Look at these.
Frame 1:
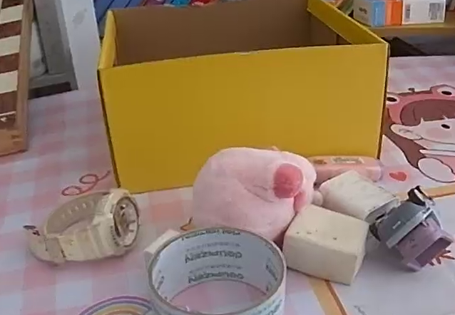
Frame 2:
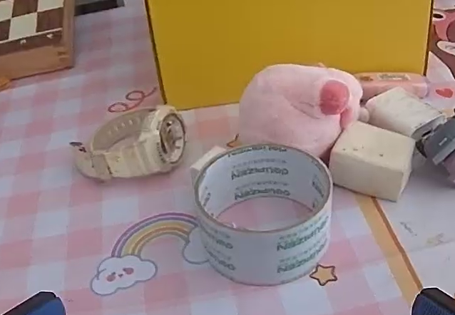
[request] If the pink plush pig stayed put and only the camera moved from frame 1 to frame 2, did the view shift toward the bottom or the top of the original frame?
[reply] The bottom
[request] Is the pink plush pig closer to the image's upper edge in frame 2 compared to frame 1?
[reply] Yes
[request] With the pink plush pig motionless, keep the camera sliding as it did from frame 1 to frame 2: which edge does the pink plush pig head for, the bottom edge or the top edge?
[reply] The top edge
